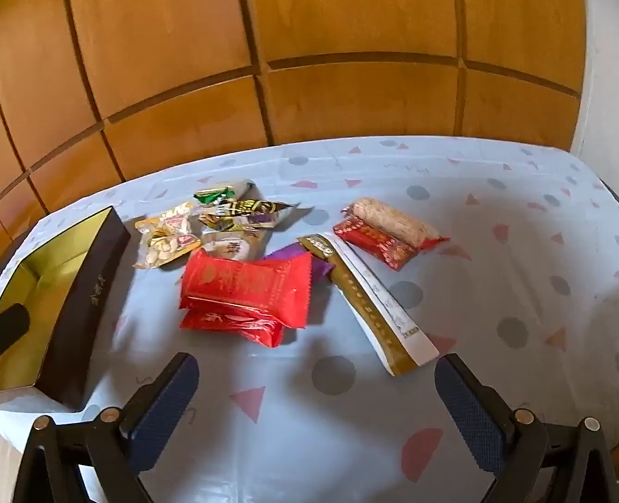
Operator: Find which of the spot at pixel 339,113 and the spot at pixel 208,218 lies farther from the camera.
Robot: spot at pixel 339,113
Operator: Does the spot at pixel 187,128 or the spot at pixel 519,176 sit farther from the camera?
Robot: spot at pixel 187,128
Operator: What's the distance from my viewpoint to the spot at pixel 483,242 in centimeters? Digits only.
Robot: 26.4
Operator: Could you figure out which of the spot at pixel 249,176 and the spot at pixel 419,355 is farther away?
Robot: spot at pixel 249,176
